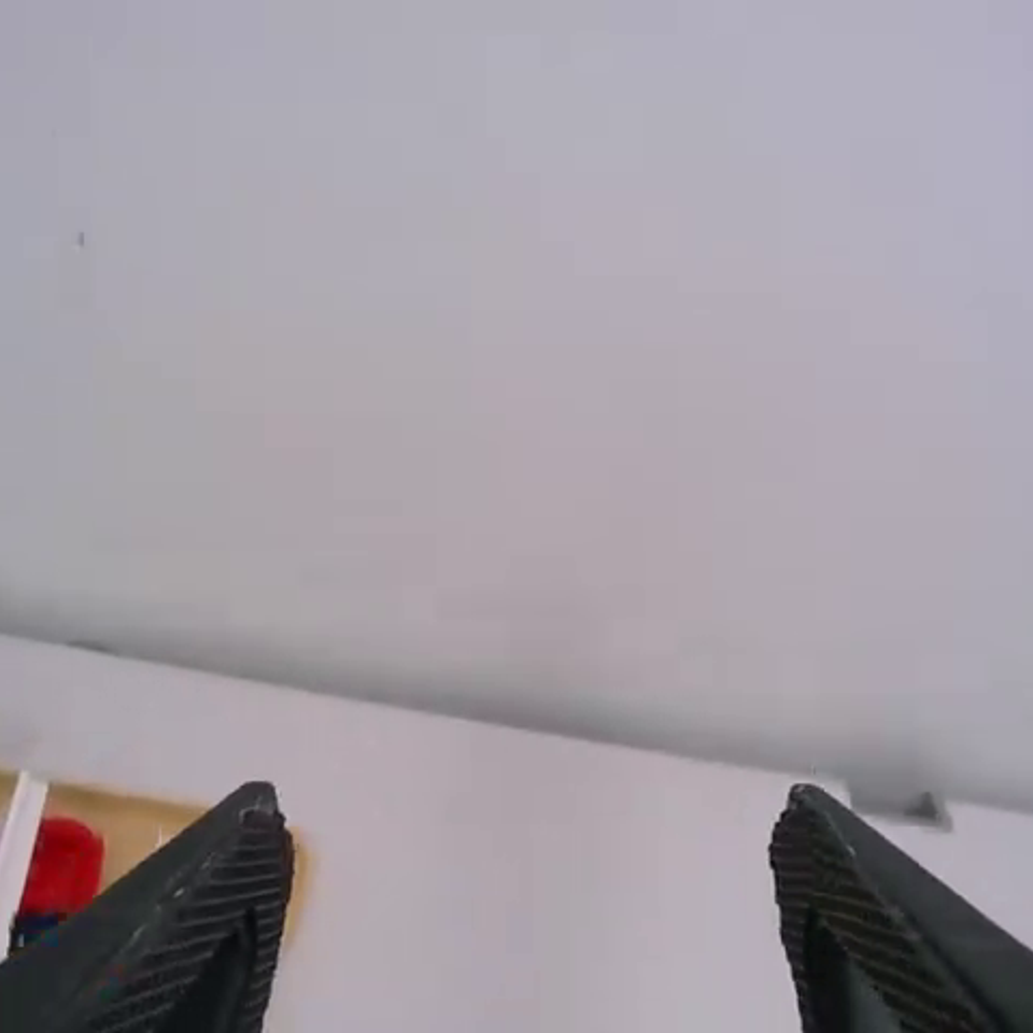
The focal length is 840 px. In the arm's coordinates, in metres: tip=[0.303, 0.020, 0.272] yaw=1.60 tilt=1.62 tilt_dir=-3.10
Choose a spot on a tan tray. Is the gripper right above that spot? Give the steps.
Tan tray: at (134, 823)
Spot straight below the gripper: below the picture
Offset right in the picture ≈ -0.179 m
Offset up in the picture ≈ 0.286 m
Picture right, in the arm's axes = (cos(yaw), sin(yaw)) = (cos(1.60), sin(1.60)) = (-0.029, 1.000)
Picture up, in the arm's axes = (-sin(yaw), cos(yaw)) = (-1.000, -0.029)
Move = offset right × picture right + offset up × picture up = -0.179 × (-0.029, 1.000) + 0.286 × (-1.000, -0.029) = (-0.281, -0.187) m
Goal = tip + move = (0.303, 0.020) + (-0.281, -0.187) = (0.022, -0.167) m
Distance to move = √((-0.281)² + (-0.187)²) = 0.338 m
Lined up (within 0.02 m)? 0.338 ≥ 0.02, so no
